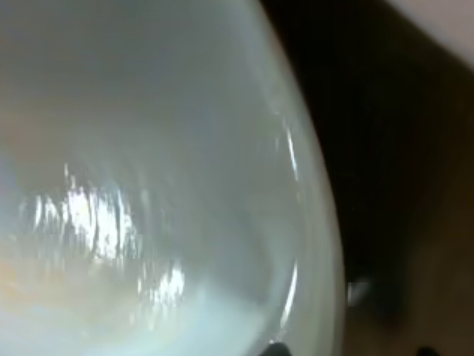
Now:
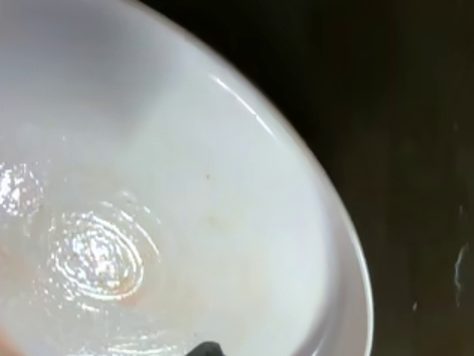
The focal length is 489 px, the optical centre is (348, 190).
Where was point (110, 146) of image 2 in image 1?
out of view
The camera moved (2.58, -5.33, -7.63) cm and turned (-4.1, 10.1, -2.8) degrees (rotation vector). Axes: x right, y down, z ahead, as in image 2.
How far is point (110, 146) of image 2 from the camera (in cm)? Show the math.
In image 1: out of view, so can't triangulate
Depth by eye: about 13.4 cm
